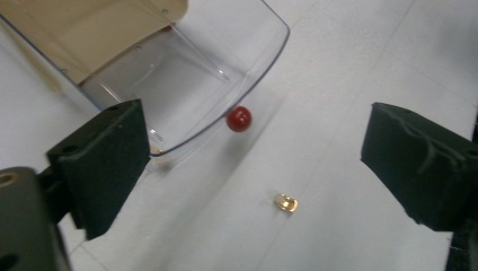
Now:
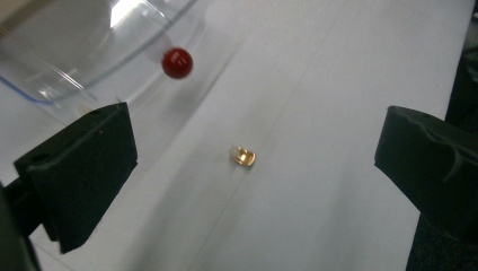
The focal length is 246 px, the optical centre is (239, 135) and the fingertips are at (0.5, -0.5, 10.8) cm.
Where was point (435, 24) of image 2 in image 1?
[451, 93]
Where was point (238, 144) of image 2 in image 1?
[281, 191]
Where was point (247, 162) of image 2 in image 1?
[289, 208]
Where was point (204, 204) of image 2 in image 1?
[250, 244]
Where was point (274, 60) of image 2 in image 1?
[312, 116]
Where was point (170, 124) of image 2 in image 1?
[223, 168]
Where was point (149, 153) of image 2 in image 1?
[204, 193]
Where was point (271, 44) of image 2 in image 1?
[309, 102]
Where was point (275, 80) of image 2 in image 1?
[313, 135]
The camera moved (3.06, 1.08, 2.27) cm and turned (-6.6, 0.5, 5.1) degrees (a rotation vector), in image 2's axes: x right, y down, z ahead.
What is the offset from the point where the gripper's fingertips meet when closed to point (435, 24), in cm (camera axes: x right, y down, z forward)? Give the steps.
Same point in image 1: (451, 93)
Lens distortion: small, but there's too little parallax to triangulate reliably
Estimated depth: about 21.8 cm
Right of the camera: about 17.6 cm
Down from the camera: about -10.0 cm
Offset = (right, down, depth) - fingertips = (17.6, -10.0, 21.8) - (0.5, -0.5, 10.8) = (17.1, -9.5, 11.0) cm
Would the fingertips close on that exact spot? no
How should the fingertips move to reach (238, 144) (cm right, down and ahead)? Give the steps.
Same point in image 1: (281, 191)
Lens distortion: small
Without the rotation = (281, 191) rotated by (6.6, -0.5, -5.1) degrees = (282, 158)
Shift in x = 282 - 238 = 44 px
Pixels from centre = 282 - 239 = 43 px
Depth = (focal length * move right - pixels from centre * move ahead) / shift = (246 * 3.06 - 43 * 2.27) / 44 = (752.76 - 97.61) / 44 = 655.15 / 44 = 14.9 cm
Right of the camera = (x - centre x) * depth / focal length = (238 - 239) * 14.9 / 246 = -0.1 cm
Down from the camera = (y - centre y) * depth / focal length = (144 - 135) * 14.9 / 246 = 0.5 cm
Offset = (right, down, depth) - fingertips = (-0.1, 0.5, 14.9) - (0.5, -0.5, 10.8) = (-0.6, 1.0, 4.1) cm
Would the fingertips close on that exact spot? no
